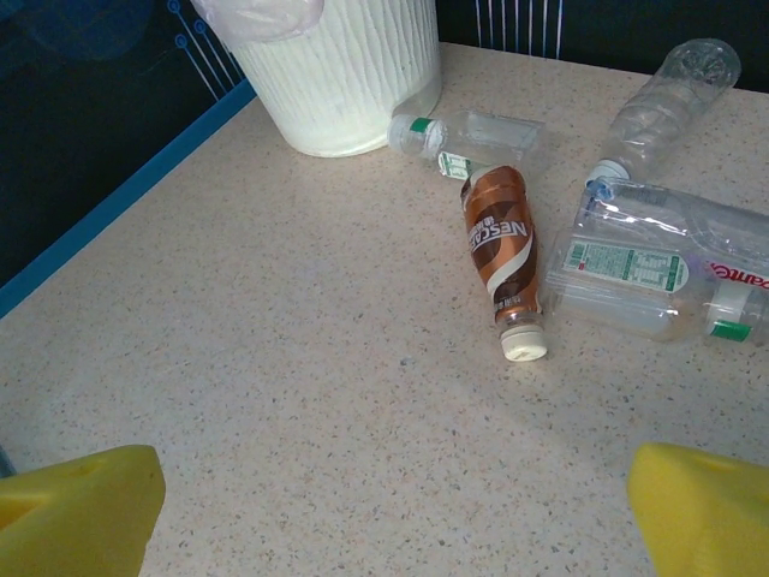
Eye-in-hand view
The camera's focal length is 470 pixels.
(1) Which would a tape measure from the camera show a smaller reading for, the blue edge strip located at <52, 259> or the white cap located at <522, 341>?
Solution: the white cap
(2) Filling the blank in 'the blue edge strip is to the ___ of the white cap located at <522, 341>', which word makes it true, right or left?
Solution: left
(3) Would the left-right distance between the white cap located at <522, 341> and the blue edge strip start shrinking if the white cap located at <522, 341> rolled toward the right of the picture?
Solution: no
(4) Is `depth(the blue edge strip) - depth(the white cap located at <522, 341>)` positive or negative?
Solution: positive
